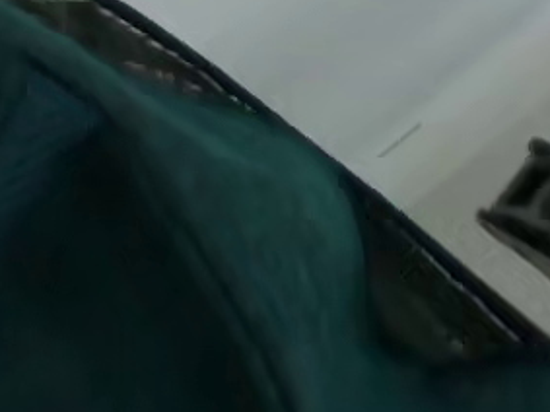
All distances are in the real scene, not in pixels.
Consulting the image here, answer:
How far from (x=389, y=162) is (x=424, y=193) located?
23.9 centimetres

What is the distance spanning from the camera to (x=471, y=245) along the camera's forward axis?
160.3 cm

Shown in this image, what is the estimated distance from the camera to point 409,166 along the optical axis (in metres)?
1.44

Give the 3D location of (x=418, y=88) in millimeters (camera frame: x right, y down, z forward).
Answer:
(148, -122, 1215)

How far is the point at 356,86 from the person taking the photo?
110.0 cm

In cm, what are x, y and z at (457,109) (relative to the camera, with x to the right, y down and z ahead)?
(21.3, -11.2, 136.9)

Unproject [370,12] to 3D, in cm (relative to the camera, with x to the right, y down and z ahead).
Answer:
(7.9, -16.0, 97.5)

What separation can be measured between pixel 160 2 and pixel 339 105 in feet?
1.26

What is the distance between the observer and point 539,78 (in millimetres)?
1470

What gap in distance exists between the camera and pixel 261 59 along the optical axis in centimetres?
92.6

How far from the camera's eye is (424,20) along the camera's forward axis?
1068mm

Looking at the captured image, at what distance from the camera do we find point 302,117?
1084 millimetres

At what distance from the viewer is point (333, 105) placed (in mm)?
1109

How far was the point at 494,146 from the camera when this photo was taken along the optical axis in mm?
1601
